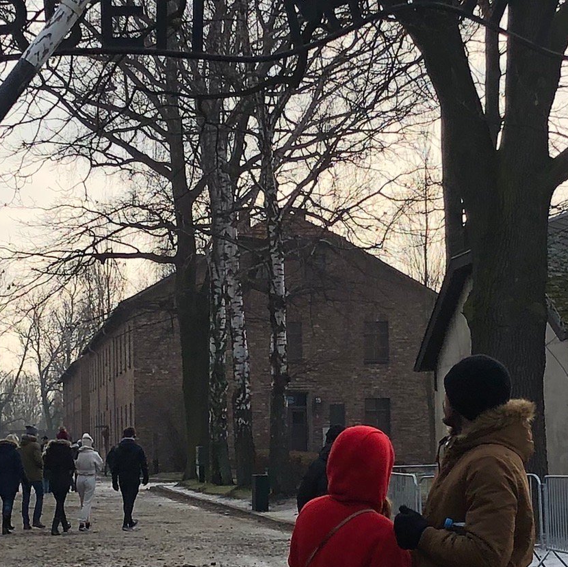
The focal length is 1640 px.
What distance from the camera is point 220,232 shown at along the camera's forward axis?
36.4 metres

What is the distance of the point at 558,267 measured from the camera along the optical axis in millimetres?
28749

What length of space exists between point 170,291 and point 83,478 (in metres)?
26.5

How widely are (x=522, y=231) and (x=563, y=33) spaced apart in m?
2.35

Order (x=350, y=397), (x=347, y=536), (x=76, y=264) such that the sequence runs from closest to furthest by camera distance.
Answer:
(x=347, y=536) < (x=76, y=264) < (x=350, y=397)

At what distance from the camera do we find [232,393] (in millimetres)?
40537

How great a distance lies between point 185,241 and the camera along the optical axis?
136ft

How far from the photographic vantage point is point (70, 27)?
325 inches

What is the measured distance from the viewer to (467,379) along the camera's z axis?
5.57 m

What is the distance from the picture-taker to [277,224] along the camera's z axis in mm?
36114

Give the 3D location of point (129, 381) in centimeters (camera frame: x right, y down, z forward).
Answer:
(-645, 413, 6930)

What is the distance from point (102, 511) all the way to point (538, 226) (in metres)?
19.7

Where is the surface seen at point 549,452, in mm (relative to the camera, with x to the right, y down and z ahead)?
(4538, 2888, 27781)

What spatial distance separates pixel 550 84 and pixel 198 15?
849 cm

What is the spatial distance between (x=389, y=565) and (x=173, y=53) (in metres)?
6.14

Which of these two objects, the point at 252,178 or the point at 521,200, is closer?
the point at 521,200

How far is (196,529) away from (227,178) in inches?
417

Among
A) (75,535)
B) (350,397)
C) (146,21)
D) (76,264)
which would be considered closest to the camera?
(146,21)

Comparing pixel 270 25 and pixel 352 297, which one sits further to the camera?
pixel 352 297

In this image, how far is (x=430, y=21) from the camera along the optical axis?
19149mm

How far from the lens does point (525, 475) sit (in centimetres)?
564

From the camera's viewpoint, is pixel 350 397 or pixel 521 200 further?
pixel 350 397

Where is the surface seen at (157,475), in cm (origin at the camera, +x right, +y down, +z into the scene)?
(-495, 751, 6470)
